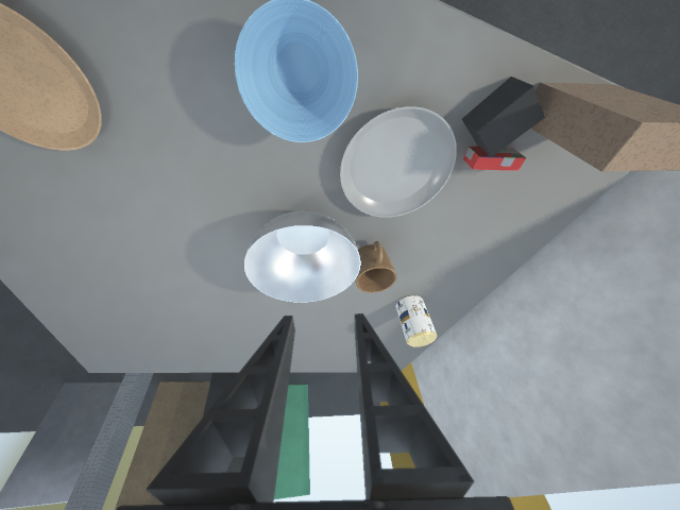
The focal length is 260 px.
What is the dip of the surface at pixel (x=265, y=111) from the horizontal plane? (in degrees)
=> 60
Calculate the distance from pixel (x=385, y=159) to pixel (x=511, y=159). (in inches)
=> 7.3
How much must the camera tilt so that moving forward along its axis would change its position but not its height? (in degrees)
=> 44
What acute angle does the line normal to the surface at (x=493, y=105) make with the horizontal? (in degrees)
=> 0
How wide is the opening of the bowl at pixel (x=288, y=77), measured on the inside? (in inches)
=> 4.7
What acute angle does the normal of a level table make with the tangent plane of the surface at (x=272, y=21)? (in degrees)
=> 30
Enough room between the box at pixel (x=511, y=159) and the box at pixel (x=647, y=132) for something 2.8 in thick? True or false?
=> False.
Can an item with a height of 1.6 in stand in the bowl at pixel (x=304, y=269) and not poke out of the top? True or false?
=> True.
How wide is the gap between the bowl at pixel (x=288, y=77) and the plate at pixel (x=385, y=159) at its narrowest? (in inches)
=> 1.9
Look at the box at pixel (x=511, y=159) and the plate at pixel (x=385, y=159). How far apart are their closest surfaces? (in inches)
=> 1.0
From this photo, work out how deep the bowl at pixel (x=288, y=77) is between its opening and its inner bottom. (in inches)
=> 2.3
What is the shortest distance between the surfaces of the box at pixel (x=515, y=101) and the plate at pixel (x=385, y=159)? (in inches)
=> 0.8
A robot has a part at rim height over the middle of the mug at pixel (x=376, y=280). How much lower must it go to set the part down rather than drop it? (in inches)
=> 2.5
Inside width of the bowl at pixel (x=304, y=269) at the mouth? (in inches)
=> 7.3
